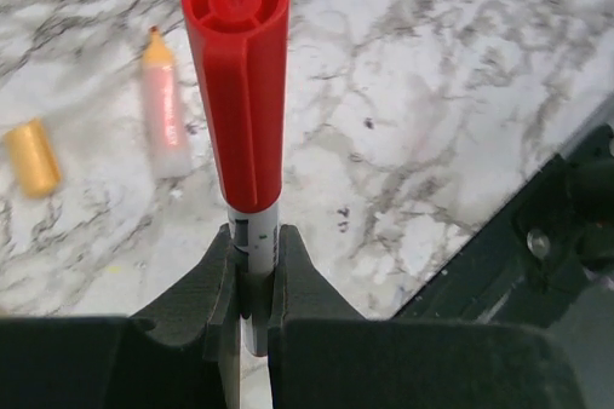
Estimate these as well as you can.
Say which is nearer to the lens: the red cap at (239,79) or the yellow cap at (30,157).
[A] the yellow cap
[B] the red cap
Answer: B
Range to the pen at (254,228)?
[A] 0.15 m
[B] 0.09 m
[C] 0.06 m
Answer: B
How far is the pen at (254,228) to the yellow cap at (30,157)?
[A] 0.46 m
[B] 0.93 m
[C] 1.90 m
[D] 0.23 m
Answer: D
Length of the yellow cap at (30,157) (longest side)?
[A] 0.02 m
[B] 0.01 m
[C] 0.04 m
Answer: C
